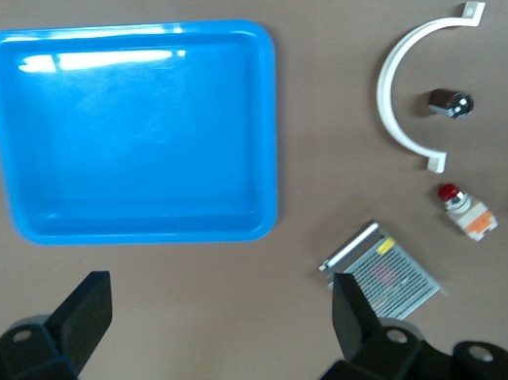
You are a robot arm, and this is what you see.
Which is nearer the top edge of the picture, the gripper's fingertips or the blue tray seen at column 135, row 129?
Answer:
the blue tray seen at column 135, row 129
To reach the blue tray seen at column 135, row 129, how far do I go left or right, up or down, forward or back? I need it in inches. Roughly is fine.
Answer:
5 inches to the left / 2 inches up / 12 inches forward
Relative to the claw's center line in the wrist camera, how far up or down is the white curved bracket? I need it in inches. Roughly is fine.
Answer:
8 inches up
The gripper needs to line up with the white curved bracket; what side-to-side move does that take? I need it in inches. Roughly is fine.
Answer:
10 inches to the right
